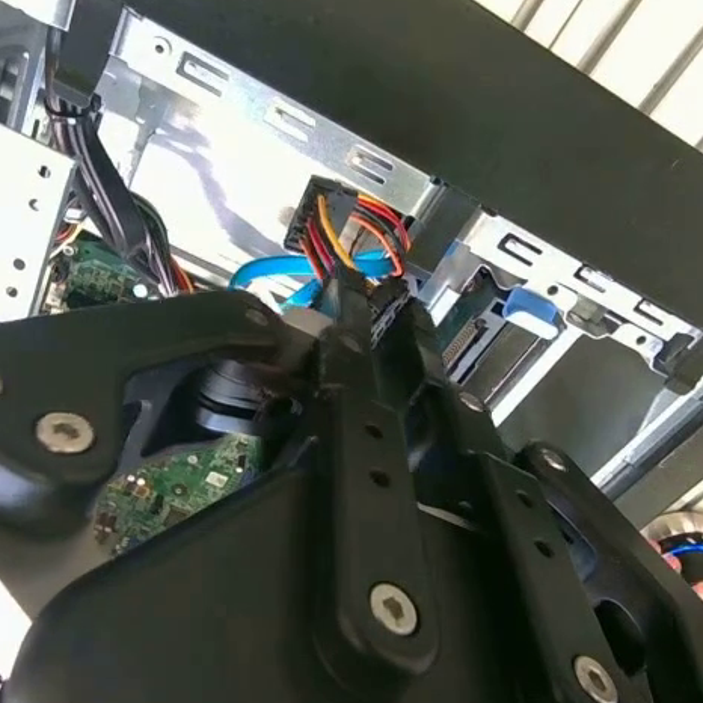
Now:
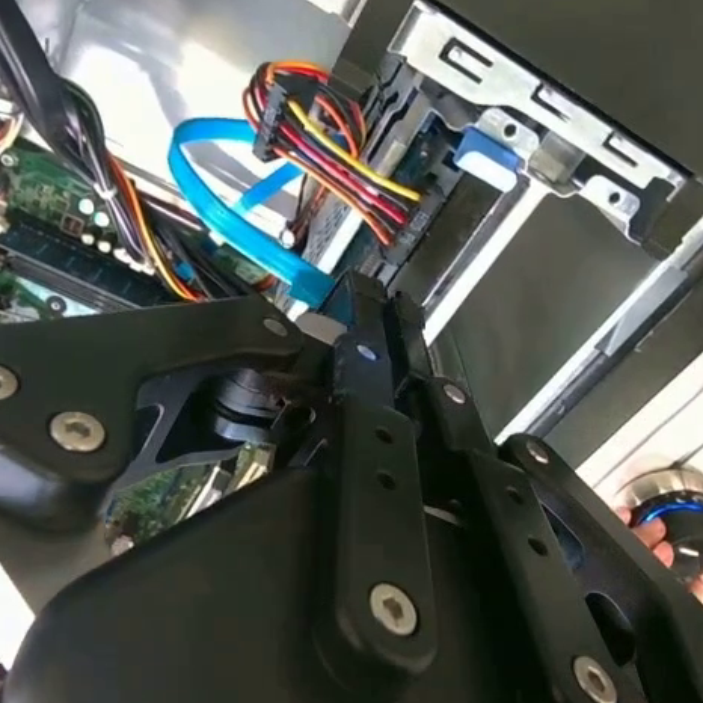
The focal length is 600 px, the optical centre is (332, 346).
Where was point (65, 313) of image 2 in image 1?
hidden
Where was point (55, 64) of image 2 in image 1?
[127, 181]
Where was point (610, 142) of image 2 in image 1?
[640, 307]
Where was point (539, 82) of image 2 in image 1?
[581, 264]
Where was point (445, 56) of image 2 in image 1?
[502, 246]
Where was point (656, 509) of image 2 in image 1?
[671, 549]
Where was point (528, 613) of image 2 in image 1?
on the gripper
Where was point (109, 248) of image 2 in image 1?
hidden
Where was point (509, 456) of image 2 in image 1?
on the gripper
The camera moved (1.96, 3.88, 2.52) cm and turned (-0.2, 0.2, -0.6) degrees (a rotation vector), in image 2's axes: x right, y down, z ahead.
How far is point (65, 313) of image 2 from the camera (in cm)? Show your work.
Match in image 1: hidden, so can't triangulate
Depth ≈ 35.3 cm
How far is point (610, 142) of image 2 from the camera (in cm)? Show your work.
Match in image 1: (640, 307)
Lens distortion: small
With the camera's turn undone = (640, 307) rotated by (0.2, -0.2, 0.6) degrees = (638, 308)
Shift in y = 308 - 142 = 166 px
Pixels from centre = 308 - 346 = -38 px
Depth = (focal length * move down - pixels from centre * move ahead) / shift = (600 * 3.88 - (-38) * 2.52) / 166 = (2328 - (-95.76)) / 166 = 2423.76 / 166 = 14.6 cm
